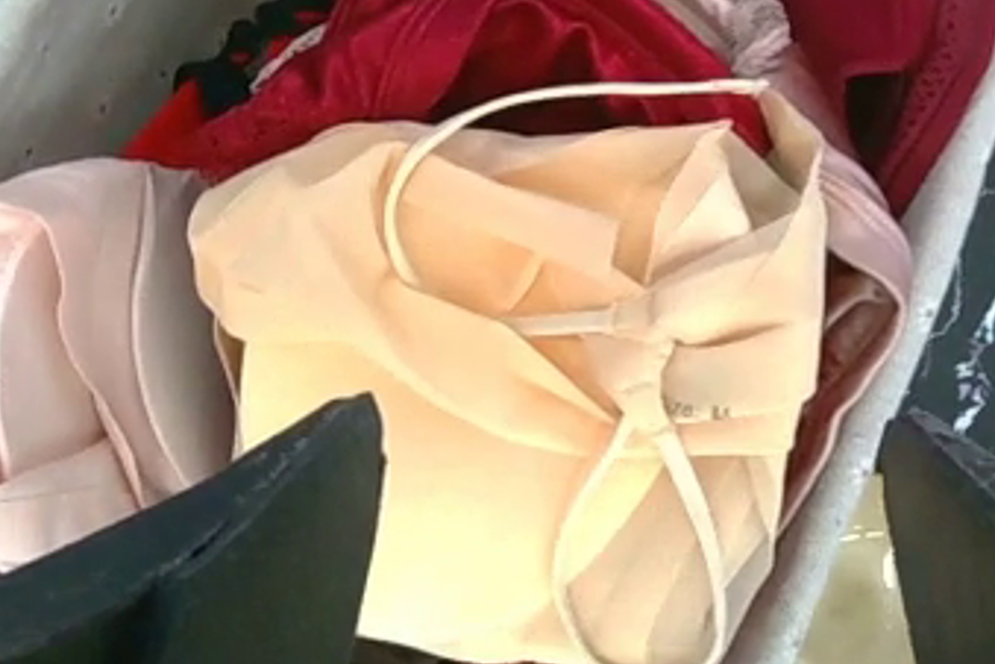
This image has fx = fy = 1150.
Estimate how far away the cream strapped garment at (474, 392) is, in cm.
28.3
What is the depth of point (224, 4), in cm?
38.8
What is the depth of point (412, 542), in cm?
26.8
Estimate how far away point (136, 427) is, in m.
0.285
